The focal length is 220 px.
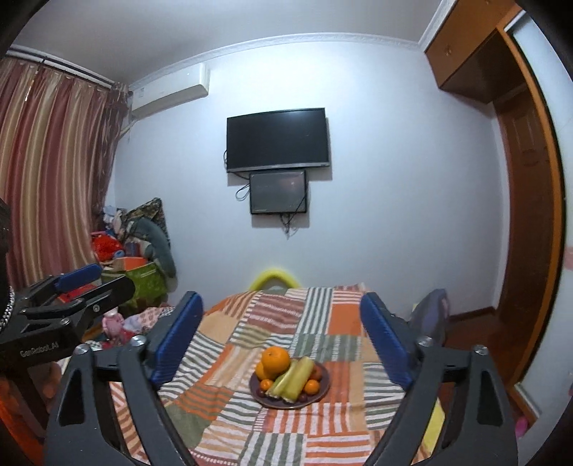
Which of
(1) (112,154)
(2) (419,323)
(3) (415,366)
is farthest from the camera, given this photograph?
(1) (112,154)

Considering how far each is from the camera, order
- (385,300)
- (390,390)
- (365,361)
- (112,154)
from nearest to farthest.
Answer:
1. (390,390)
2. (365,361)
3. (385,300)
4. (112,154)

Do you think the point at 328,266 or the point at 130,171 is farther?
the point at 130,171

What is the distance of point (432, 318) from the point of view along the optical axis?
3.903 feet

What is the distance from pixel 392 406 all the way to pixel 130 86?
305.6cm

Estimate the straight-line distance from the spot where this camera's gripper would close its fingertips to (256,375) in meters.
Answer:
0.475

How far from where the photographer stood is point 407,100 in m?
1.277

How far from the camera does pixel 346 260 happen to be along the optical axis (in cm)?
151.6

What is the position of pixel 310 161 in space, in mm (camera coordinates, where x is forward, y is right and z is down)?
(1402, 202, -506)

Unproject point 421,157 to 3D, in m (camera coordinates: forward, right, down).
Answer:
(1.326, 1.053, -0.600)

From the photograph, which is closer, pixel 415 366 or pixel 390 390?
pixel 415 366

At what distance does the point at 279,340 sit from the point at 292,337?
0.047 m

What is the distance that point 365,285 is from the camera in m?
1.514

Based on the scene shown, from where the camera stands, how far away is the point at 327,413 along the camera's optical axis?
0.339m

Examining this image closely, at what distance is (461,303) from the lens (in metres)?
1.393

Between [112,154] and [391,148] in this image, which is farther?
[112,154]

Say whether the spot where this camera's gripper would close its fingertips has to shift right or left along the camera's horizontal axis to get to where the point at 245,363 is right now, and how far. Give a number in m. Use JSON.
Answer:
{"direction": "left", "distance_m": 0.096}

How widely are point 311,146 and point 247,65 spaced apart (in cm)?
97.5

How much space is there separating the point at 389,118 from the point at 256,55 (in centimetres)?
122.3

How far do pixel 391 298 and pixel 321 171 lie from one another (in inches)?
42.41

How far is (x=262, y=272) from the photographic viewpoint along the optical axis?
1.627 metres

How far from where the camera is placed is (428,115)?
126.3cm

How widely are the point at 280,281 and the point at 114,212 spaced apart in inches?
65.65

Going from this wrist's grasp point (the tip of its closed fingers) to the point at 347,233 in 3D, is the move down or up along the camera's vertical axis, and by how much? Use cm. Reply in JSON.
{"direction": "up", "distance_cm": 6.4}

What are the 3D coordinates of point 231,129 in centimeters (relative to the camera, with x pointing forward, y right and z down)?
(145.6, -35.8, -78.7)

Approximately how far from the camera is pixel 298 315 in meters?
0.768

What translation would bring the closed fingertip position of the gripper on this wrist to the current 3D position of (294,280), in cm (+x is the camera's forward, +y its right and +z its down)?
(146.0, 10.0, 26.9)
